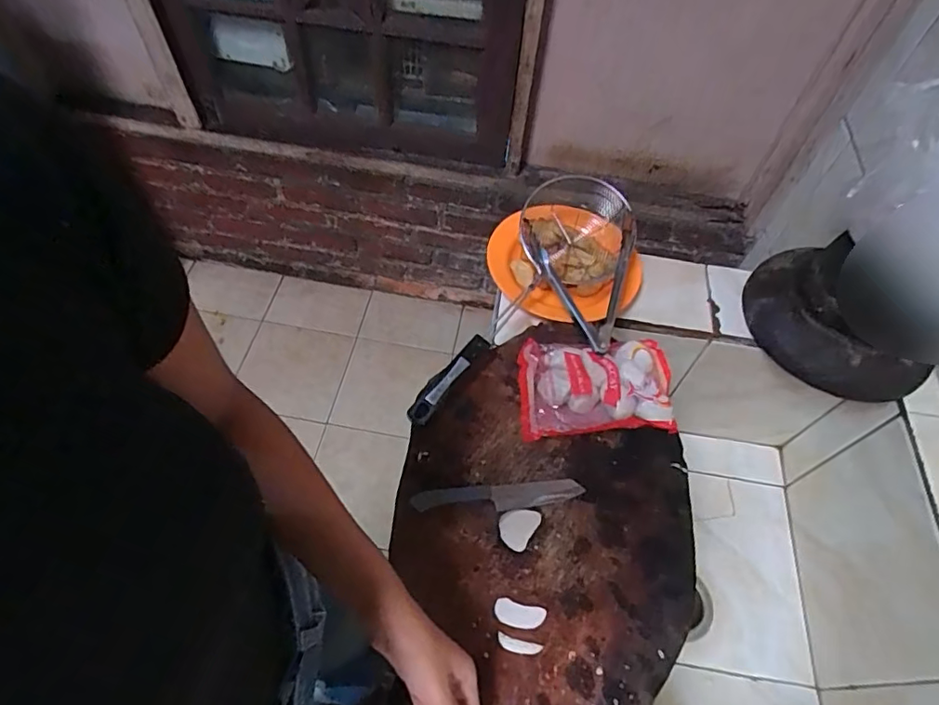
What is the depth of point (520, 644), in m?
0.500
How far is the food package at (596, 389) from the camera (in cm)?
63.0
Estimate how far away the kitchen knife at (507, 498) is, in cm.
56.6
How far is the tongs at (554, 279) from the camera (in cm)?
68.7
